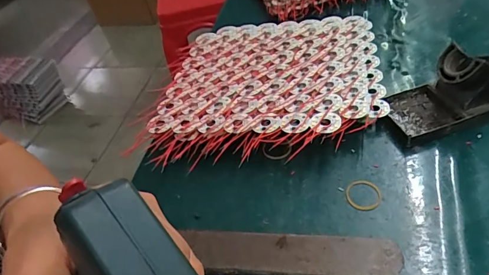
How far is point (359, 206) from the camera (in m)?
0.341
